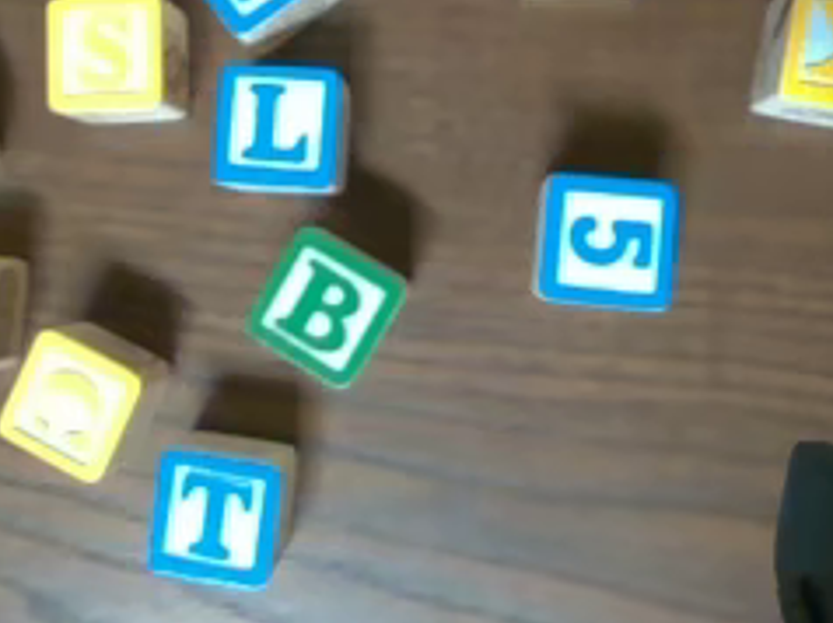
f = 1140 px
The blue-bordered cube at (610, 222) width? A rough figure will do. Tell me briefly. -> Close to 0.03 m.
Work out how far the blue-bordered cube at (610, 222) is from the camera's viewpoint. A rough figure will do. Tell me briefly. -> Around 0.27 m.
